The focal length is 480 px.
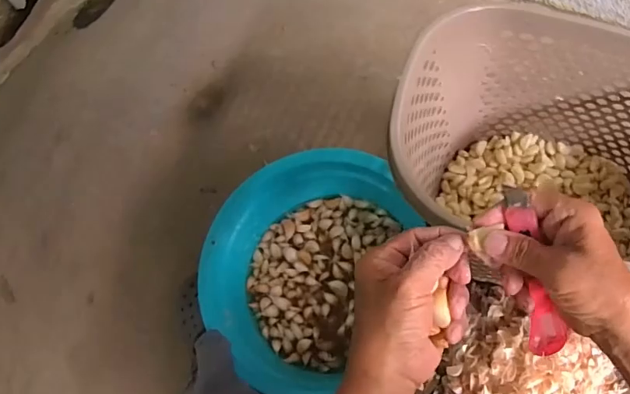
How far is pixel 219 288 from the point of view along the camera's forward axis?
0.777 m

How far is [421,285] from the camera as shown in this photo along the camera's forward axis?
32.3cm

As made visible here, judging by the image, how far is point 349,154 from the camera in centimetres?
84.2

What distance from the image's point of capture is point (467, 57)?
0.617m

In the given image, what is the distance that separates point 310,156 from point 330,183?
5.9 centimetres

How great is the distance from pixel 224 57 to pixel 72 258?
0.633 m

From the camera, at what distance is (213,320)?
0.754m

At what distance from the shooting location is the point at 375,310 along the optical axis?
329mm

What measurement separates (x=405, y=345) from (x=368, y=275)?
63mm

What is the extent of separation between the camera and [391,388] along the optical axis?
12.53 inches

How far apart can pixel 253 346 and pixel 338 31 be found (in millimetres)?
752

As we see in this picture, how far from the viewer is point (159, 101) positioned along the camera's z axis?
1.148 m

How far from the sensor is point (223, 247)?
799mm

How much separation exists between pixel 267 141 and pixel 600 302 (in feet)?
2.677

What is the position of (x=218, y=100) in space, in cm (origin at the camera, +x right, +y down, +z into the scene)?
(-22.9, -22.4, 107.6)

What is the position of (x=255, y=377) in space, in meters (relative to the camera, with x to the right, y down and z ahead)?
(-0.099, 0.262, 0.682)

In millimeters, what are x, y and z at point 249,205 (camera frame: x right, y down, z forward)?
(-113, 11, 814)
